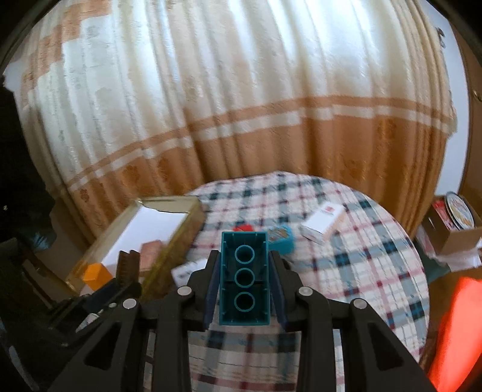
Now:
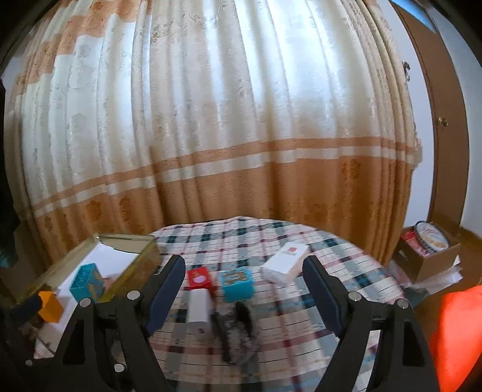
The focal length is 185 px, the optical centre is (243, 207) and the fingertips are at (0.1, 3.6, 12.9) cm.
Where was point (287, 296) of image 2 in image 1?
[323, 254]
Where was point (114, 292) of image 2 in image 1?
[165, 255]
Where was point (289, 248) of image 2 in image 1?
[326, 208]
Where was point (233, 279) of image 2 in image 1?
[275, 236]
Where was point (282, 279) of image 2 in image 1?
[319, 238]
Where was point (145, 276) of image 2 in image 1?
[192, 235]
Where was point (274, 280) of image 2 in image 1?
[312, 237]
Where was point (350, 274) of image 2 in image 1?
[379, 238]
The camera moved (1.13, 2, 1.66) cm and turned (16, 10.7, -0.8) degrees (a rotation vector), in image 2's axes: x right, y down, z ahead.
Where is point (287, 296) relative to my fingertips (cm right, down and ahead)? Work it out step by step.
Same point in image 1: (323, 254)
Lens distortion: too large to triangulate
Depth by eye: about 22.0 cm
Right of the camera: about 5.8 cm
Down from the camera: about 11.7 cm
Offset = (right, down, depth) - fingertips = (5.8, 11.7, 22.0) - (0.1, 3.6, 12.9) = (5.7, 8.1, 9.1) cm
Is that point where the fingertips would close? no
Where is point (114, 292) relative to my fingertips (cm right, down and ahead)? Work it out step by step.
Same point in image 1: (165, 255)
Lens distortion: too large to triangulate
Depth by eye: about 18.2 cm
Right of the camera: about -16.9 cm
Down from the camera: about 11.1 cm
Offset = (right, down, depth) - fingertips = (-16.9, 11.1, 18.2) - (0.1, 3.6, 12.9) = (-17.0, 7.5, 5.3) cm
Is that point where the fingertips would close? no
